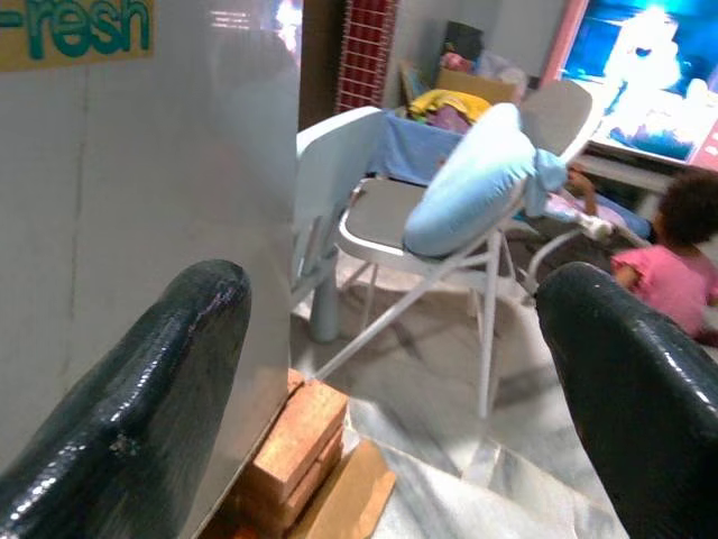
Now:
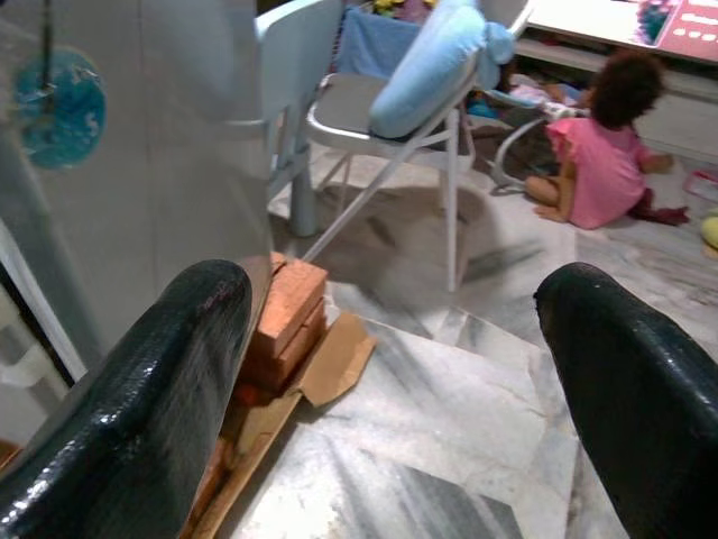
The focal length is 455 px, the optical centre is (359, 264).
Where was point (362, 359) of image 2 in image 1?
[381, 501]
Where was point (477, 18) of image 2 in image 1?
[525, 144]
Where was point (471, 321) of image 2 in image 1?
[505, 457]
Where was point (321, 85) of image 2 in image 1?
[354, 192]
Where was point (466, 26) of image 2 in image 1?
[513, 151]
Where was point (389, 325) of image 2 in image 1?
[413, 456]
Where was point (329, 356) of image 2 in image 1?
[343, 498]
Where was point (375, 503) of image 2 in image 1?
out of view
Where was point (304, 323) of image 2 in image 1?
[318, 458]
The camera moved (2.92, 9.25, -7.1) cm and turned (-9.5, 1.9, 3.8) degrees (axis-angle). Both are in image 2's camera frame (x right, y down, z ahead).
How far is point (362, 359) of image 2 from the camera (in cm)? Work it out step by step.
Match in image 1: (381, 501)
Lens distortion: small
Without the rotation = (381, 501) rotated by (9.5, -1.9, -3.8) degrees = (377, 410)
Shift in y = 410 - 359 = 51 px
Pixels from centre = 410 - 264 = 146 px
Depth = (focal length * move down - pixels from centre * move ahead) / shift = (455 * 9.25 - 146 * (-7.1)) / 51 = (4208.75 - (-1036.6)) / 51 = 5245.35 / 51 = 102.9 cm
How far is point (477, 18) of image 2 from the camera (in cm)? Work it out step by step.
Match in image 1: (525, 144)
Lens distortion: small
Without the rotation = (525, 144) rotated by (9.5, -1.9, -3.8) degrees = (507, 50)
Shift in y = 50 - 18 = 32 px
Pixels from centre = 50 - 264 = -214 px
Depth = (focal length * move down - pixels from centre * move ahead) / shift = (455 * 9.25 - (-214) * (-7.1)) / 32 = (4208.75 - 1519.4) / 32 = 2689.35 / 32 = 84.0 cm
